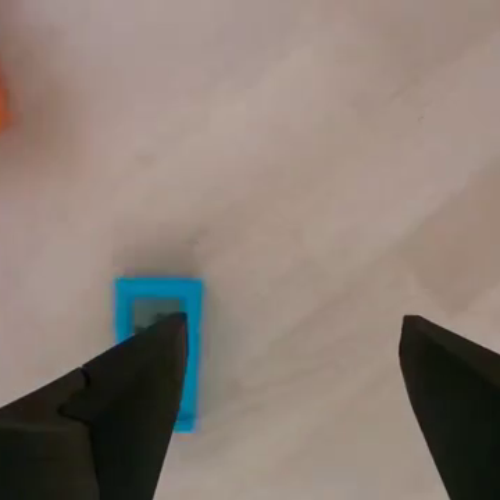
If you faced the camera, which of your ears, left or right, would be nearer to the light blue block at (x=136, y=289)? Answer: right
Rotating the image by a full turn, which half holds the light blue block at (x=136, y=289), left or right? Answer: left
